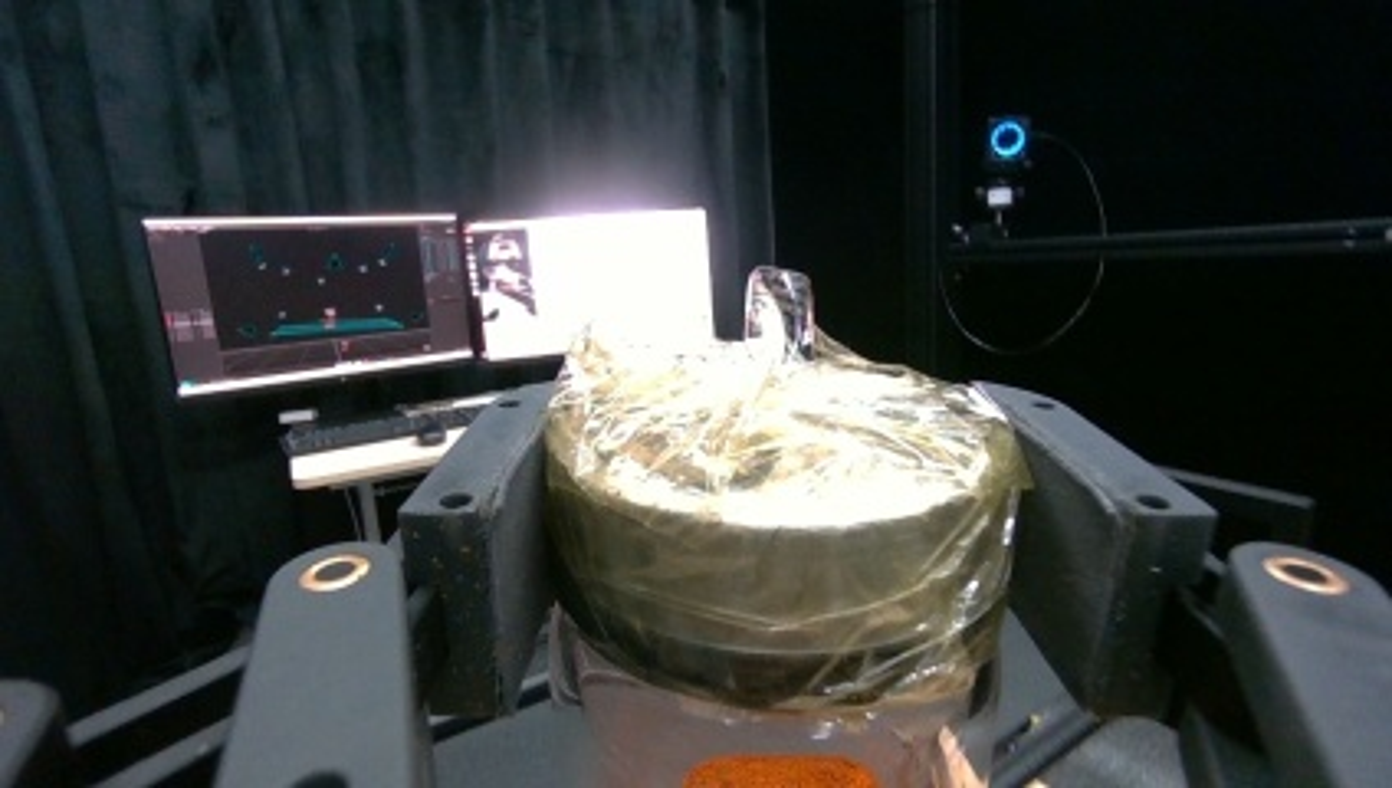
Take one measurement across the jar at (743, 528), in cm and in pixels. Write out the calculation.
Actual size ≈ 5.1 cm
Endpoints: (553, 528), (1012, 528)
Apparent size = 1012 − 553 = 459 px
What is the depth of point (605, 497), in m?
0.074
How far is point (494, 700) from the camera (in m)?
0.074
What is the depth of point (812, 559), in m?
0.068
